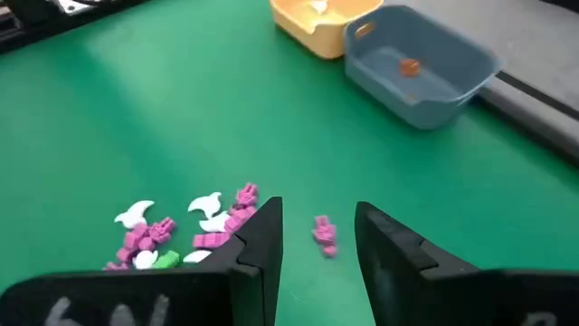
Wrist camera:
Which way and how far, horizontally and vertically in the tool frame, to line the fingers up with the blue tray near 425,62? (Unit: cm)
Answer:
Right: 14.7 cm / up: 4.5 cm
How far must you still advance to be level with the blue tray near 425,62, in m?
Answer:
0.272 m
